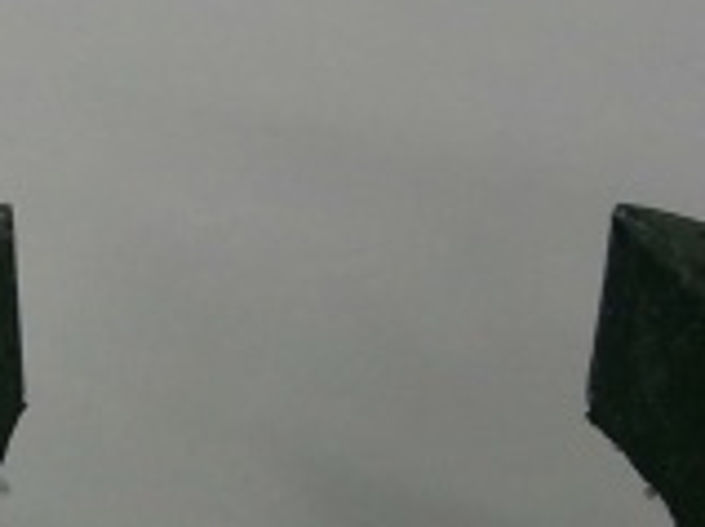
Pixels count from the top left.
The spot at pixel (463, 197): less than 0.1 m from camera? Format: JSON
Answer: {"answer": false}
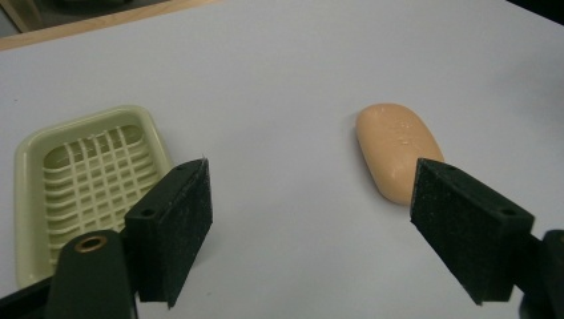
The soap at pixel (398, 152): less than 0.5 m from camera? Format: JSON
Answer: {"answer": true}
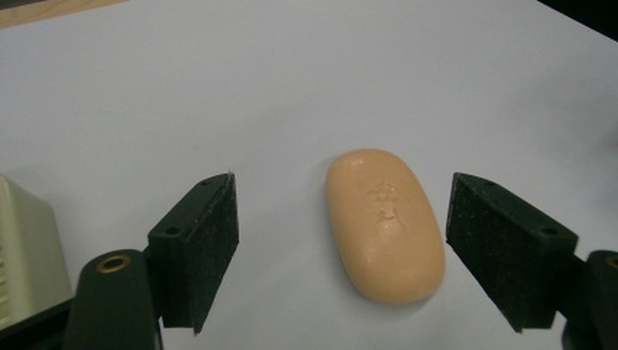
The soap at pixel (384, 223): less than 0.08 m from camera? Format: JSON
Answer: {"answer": false}
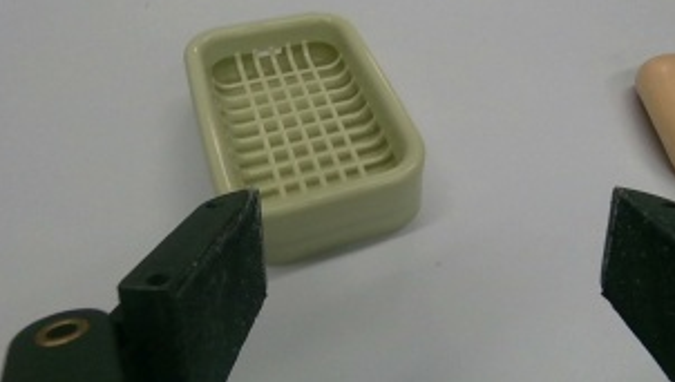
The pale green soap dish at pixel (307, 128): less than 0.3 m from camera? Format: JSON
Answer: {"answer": true}
